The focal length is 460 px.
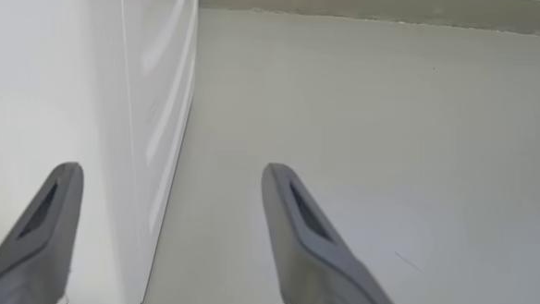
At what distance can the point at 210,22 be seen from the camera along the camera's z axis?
865 millimetres

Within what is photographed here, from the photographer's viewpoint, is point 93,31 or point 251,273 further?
point 251,273

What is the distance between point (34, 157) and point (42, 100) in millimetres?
44

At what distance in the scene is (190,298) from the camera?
18.21 inches

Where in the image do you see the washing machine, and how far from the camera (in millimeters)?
(10, 3), 168 millimeters

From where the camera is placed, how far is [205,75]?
2.402ft

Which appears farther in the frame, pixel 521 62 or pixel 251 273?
pixel 521 62

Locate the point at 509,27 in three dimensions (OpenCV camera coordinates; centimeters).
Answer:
(45.6, -24.7, 98.3)

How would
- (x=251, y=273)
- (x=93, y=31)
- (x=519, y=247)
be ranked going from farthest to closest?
(x=519, y=247), (x=251, y=273), (x=93, y=31)

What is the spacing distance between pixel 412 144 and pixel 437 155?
0.033m

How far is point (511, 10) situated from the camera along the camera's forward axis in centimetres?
94.7

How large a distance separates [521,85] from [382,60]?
21.4cm

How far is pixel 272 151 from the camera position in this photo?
2.076 ft

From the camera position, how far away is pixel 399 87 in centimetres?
78.6

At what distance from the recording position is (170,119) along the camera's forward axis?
17.97 inches

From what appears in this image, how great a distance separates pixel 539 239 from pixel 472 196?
7.8 centimetres

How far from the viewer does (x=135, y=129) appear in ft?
0.907

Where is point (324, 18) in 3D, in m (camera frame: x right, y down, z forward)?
(0.105, -0.268, 0.929)
